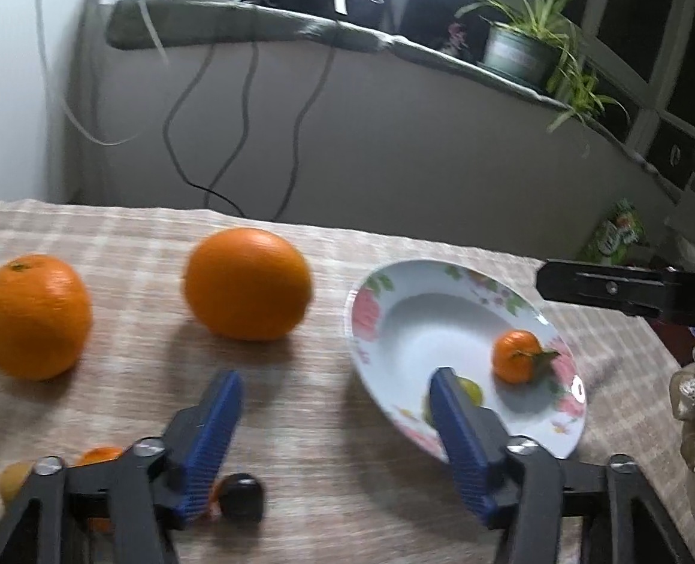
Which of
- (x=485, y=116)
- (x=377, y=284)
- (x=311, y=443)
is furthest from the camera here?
(x=485, y=116)

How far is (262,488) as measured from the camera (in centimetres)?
13.5

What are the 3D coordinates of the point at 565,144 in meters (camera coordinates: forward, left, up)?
(0.649, -0.469, 0.291)

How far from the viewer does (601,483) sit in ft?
0.203

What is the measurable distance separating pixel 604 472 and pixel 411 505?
0.121 m

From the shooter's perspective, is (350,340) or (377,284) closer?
(350,340)

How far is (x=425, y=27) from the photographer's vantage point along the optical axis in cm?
107.1

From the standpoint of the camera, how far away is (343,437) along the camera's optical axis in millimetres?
186

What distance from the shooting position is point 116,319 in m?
0.200

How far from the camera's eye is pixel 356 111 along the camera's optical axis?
53.9 centimetres

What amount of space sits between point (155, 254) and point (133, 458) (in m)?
0.219

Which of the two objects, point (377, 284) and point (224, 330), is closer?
point (224, 330)

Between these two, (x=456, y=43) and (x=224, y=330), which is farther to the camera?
(x=456, y=43)

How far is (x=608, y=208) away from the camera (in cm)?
79.4

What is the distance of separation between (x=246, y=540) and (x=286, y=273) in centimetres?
13.7

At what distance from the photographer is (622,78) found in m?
1.261

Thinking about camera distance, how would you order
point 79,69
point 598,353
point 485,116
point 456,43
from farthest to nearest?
point 456,43 → point 485,116 → point 79,69 → point 598,353

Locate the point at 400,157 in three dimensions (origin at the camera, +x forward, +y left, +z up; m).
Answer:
(0.611, -0.093, 0.215)

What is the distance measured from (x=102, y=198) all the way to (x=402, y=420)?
24.12 inches

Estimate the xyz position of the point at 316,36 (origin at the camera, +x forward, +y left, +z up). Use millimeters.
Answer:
(445, 42, 354)

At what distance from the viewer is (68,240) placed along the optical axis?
23.4 cm

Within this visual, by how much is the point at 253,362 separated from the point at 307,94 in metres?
0.439

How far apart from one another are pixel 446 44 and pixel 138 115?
3.602 ft
